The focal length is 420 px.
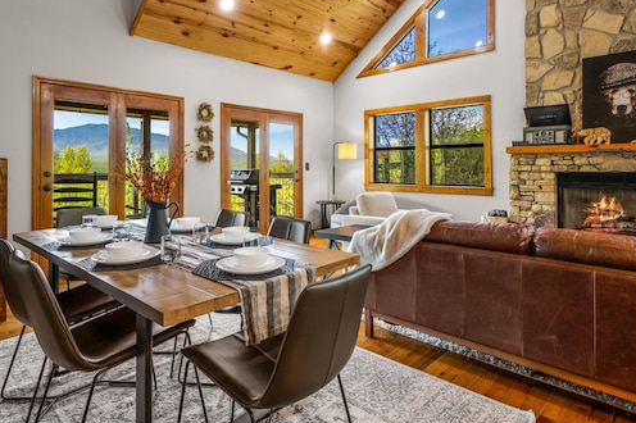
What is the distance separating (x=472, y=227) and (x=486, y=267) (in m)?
0.24

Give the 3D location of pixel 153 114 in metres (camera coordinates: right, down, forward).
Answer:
(-1.94, -1.15, 4.85)

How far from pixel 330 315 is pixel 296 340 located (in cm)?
12

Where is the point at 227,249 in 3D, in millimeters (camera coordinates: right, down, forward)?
(-440, 182, 2030)

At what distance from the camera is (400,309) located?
2.58m

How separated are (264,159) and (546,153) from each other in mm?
3683

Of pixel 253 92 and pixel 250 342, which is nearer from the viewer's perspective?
pixel 250 342

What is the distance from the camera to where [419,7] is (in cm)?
596

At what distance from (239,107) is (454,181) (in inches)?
126

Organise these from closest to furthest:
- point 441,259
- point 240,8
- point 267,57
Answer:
1. point 441,259
2. point 240,8
3. point 267,57

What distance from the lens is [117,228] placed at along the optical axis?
8.34ft

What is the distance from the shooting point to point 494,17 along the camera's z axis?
17.3 feet

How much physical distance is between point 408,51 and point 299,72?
1699 mm

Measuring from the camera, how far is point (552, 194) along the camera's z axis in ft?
15.9

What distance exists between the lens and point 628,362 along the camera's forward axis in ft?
5.95

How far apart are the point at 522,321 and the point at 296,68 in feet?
17.2

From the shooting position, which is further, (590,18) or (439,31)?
(439,31)

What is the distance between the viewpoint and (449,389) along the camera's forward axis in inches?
86.9

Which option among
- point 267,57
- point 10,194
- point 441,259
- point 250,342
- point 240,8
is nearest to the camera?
point 250,342

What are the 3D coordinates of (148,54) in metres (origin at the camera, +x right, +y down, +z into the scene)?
(-1.96, -1.82, 4.73)

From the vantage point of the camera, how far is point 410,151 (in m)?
6.34

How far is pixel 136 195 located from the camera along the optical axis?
4.67 m

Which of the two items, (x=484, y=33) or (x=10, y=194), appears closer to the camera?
(x=10, y=194)
